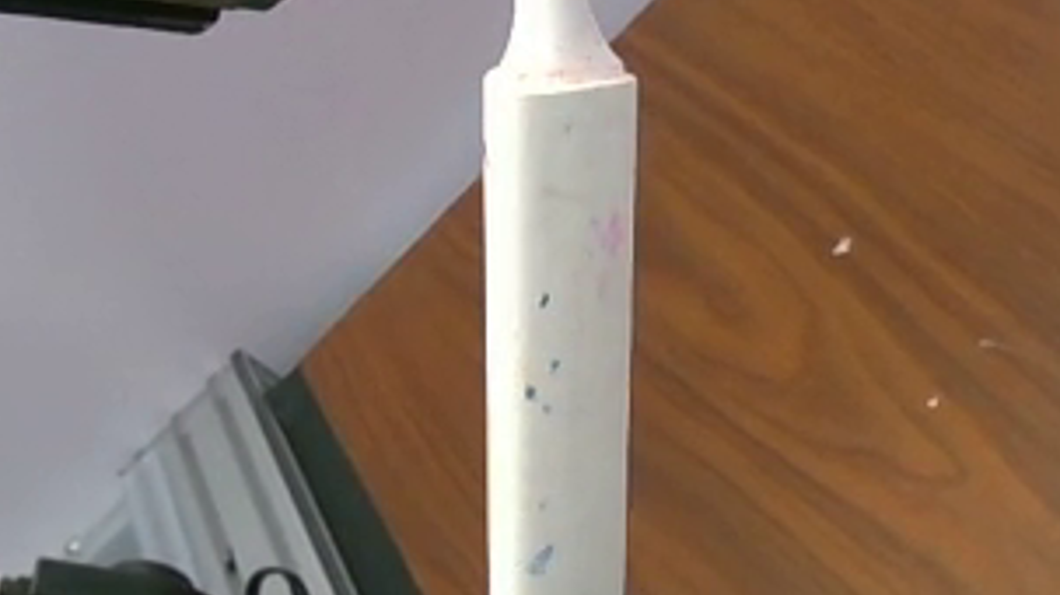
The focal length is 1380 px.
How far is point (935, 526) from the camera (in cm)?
43.7
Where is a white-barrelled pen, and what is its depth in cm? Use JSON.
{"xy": [561, 92], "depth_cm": 10.4}
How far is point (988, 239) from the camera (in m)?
0.479
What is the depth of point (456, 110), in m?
0.706
